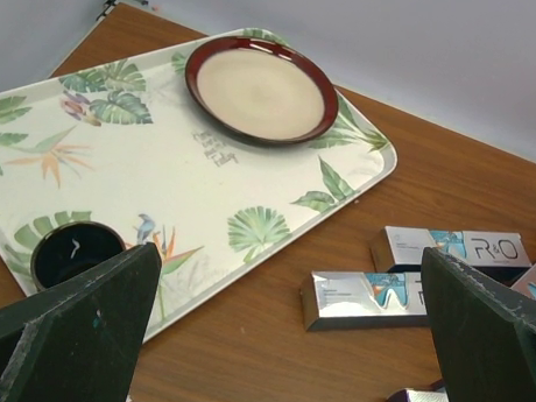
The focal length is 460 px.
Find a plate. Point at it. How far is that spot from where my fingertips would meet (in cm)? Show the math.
Where the fingertips would meet: pixel (288, 258), depth ~ 14.8 cm
Plate: pixel (255, 85), depth ~ 60.3 cm
Forward = object depth - fingertip depth = 60.3 - 14.8 = 45.5 cm
Right of the fingertips ~ -6.9 cm
Down from the fingertips ~ -15.4 cm
Straight-line distance = sqrt(forward**2 + right**2 + down**2) = sqrt(45.5**2 + (-6.9)**2 + (-15.4)**2) = 48.5 cm
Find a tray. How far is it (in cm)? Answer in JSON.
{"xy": [108, 143], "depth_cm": 48.7}
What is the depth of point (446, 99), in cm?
72.2
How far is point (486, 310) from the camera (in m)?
0.10
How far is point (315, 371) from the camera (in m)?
0.42
